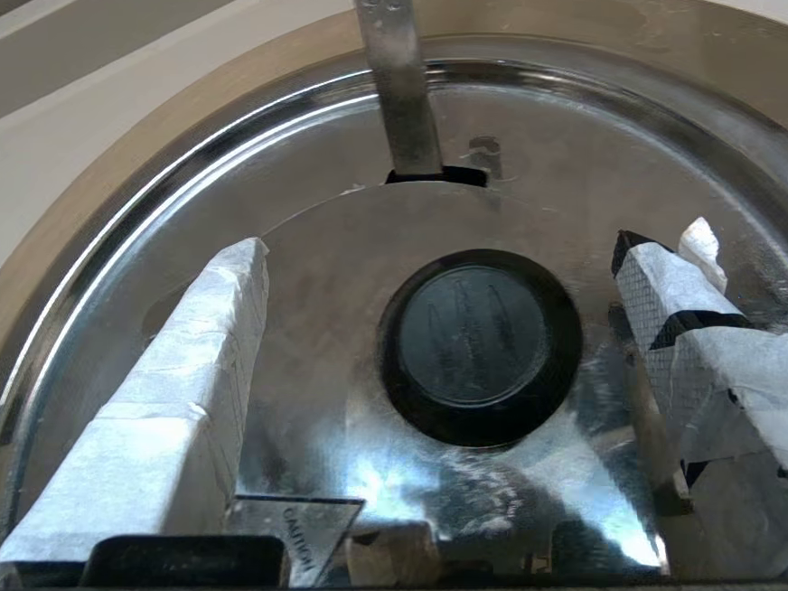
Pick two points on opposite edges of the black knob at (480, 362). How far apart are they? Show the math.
True size: about 4.3 cm
Endpoints: (480, 249), (480, 447)
Apparent size = 447 - 249 = 198 px
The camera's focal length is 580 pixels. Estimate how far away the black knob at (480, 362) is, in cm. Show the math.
Distance from the camera = focal length * true size / apparent size = 580 * 4.3 / 198 = 12.6 cm
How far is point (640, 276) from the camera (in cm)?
11.0
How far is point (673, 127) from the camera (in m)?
0.151
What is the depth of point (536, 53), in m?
0.174
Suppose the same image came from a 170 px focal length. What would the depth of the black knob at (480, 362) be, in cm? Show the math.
Distance from the camera = focal length * true size / apparent size = 170 * 4.3 / 198 = 3.7 cm
